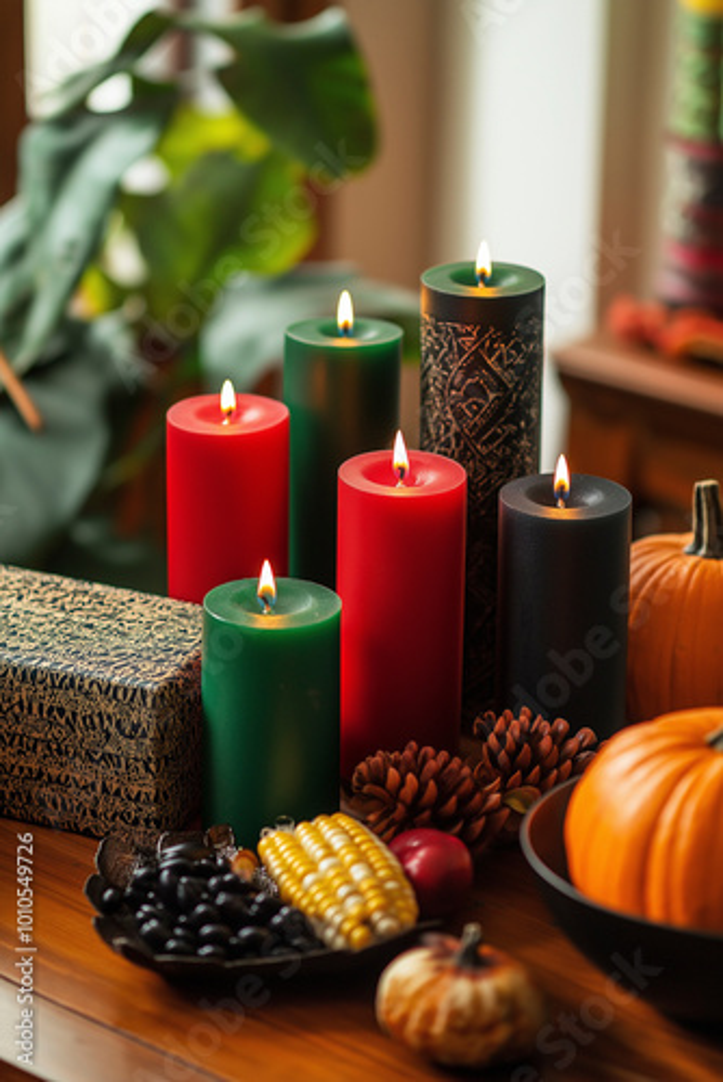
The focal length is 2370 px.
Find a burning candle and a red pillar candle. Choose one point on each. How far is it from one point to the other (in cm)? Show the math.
Burning candle: pixel (481, 416), depth ≈ 135.2 cm
Red pillar candle: pixel (399, 602), depth ≈ 128.2 cm
Offset across the image ≈ 11.5 cm
Depth offset = 135.2 - 128.2 = 7.0 cm
Total distance = √(offset across the image² + depth offset²) = √(11.5² + 7.0²) = 13.5 cm
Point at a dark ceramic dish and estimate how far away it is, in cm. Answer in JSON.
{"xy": [189, 966], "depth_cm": 114.2}
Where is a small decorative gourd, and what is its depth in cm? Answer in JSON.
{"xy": [459, 1003], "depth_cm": 108.1}
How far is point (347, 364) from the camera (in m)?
1.367
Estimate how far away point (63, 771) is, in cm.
129.3
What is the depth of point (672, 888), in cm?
110.4
